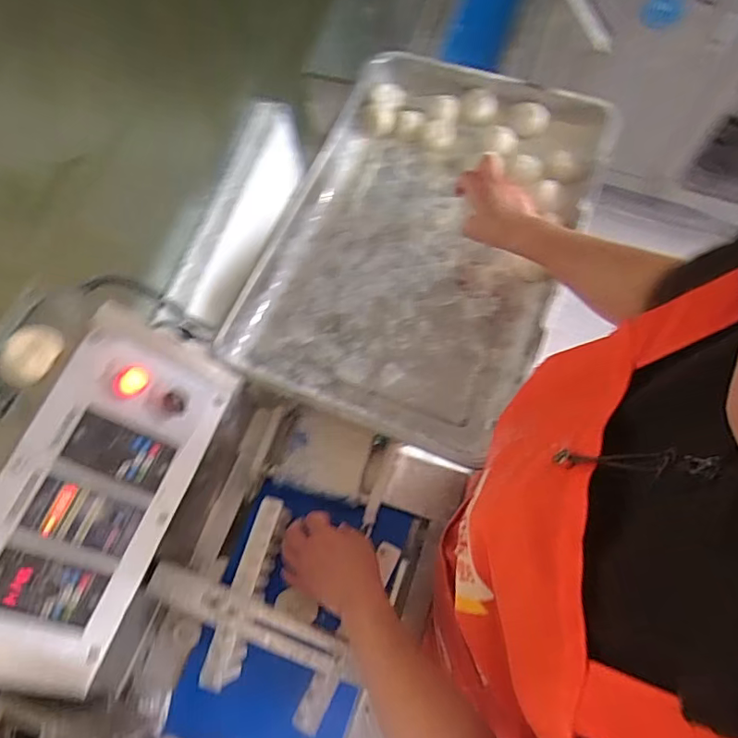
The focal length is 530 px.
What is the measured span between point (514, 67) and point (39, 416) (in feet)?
3.635

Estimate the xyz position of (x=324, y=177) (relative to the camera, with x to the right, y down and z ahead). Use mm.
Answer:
(-65, -276, 766)

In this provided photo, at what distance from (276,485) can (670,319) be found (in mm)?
505

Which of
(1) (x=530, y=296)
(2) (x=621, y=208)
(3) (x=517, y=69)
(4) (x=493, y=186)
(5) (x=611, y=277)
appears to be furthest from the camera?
(2) (x=621, y=208)

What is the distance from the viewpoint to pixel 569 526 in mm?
267

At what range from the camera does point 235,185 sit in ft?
4.498

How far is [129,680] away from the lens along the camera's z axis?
0.595 m

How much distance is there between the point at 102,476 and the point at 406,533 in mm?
353

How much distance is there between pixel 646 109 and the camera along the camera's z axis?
3.898 feet

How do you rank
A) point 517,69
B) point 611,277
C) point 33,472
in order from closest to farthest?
point 33,472 → point 611,277 → point 517,69

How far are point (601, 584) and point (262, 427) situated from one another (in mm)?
556

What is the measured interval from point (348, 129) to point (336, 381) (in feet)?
1.245

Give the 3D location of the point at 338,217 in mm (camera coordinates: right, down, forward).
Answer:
(-45, -219, 770)

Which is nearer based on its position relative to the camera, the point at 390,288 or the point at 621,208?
the point at 390,288

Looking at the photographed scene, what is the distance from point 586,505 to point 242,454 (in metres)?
0.523

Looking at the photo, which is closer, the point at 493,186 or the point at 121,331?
the point at 121,331

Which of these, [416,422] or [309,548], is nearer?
[309,548]

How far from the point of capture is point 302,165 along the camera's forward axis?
1.570m

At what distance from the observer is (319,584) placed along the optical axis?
1.763 feet

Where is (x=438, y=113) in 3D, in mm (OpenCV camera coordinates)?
(103, -377, 784)

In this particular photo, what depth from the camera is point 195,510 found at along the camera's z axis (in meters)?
0.668

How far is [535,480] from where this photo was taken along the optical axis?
30.4 centimetres

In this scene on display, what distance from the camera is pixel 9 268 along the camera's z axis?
1.264 metres
